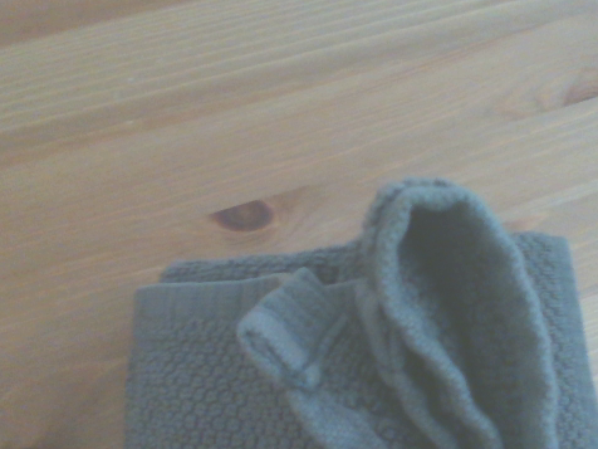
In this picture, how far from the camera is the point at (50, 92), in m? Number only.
0.351

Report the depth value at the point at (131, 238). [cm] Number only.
33.5

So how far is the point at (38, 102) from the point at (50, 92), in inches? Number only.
0.3

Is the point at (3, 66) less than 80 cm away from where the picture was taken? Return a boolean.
True

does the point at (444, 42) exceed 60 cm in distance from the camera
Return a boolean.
False

